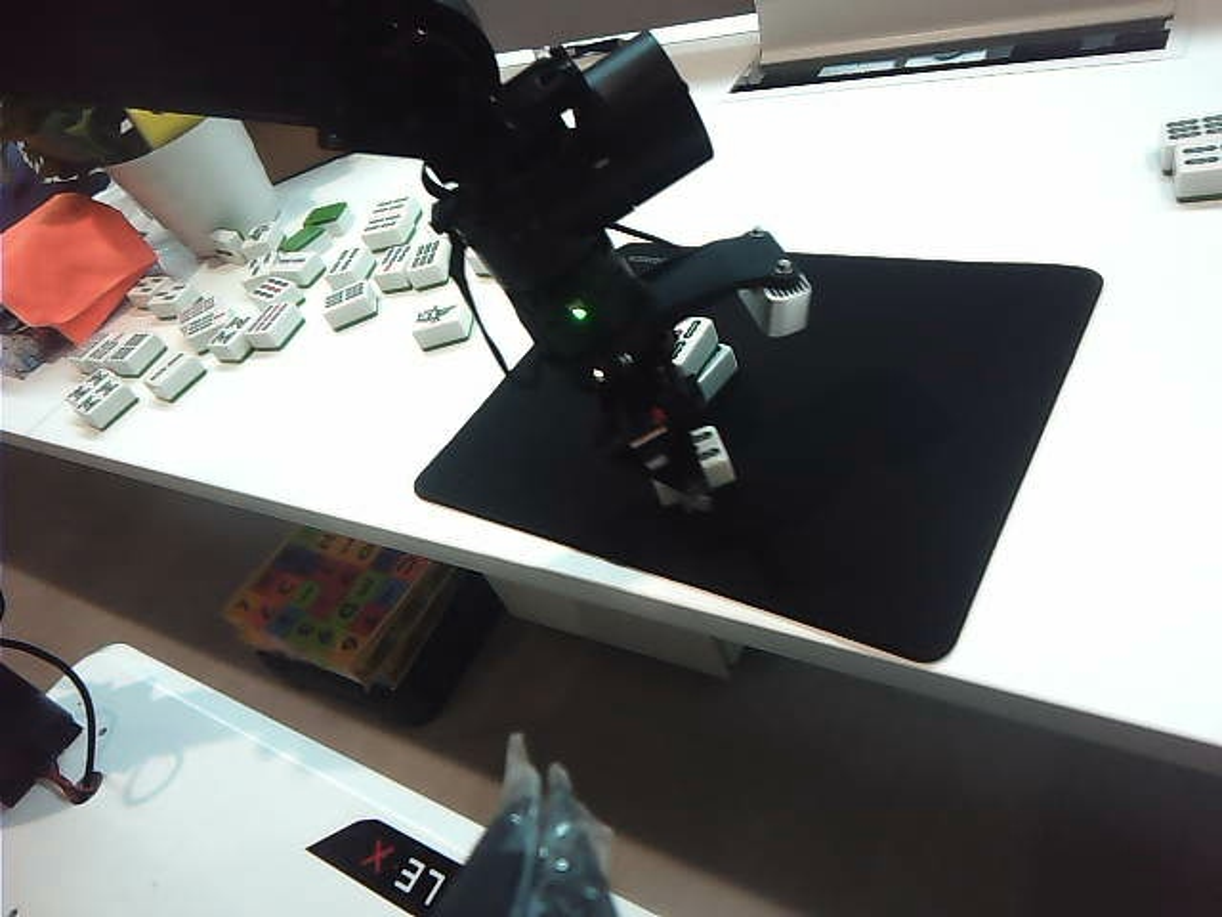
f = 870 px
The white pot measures 0.130m across.
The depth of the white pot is 0.970m.
